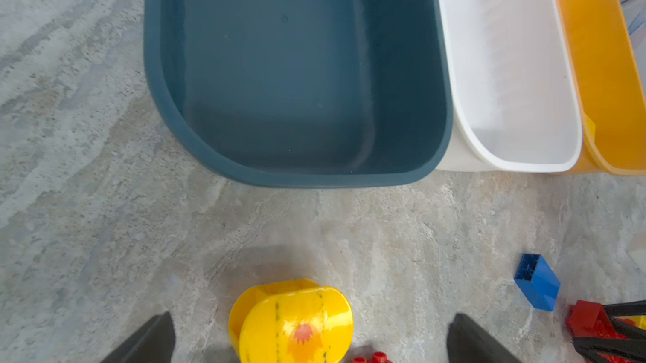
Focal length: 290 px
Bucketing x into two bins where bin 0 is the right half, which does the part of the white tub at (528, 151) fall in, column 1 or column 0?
Column 0.
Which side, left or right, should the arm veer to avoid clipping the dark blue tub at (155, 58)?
Right.
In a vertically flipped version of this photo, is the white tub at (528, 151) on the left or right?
Right.
